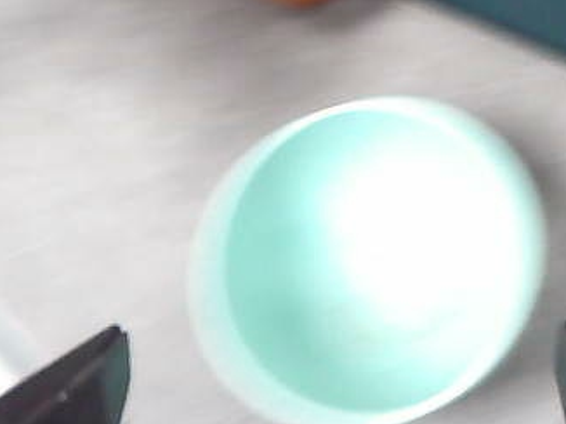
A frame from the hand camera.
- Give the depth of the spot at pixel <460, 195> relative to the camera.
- ~32.2 cm
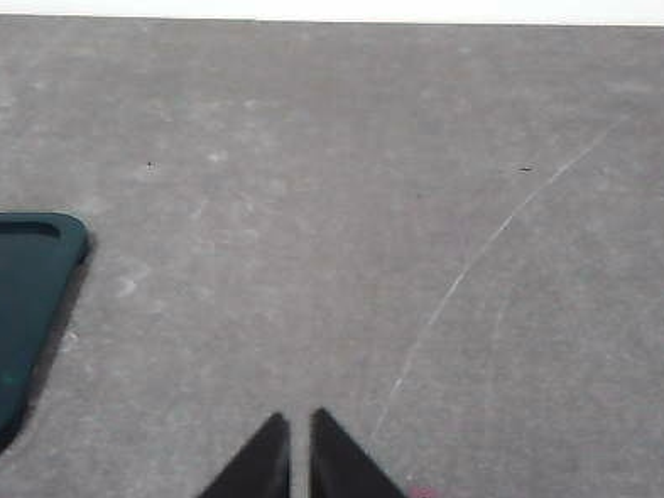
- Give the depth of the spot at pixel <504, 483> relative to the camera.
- ~26.2 cm
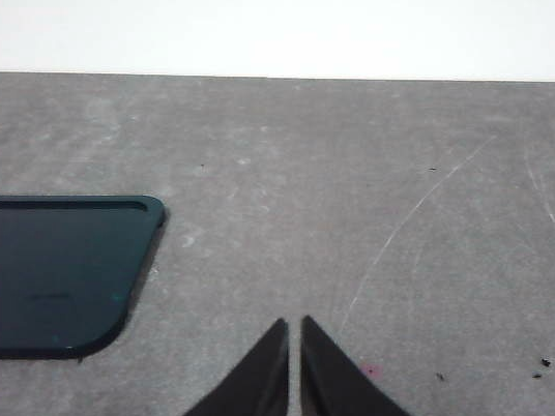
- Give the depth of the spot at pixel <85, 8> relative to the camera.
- ~66.1 cm
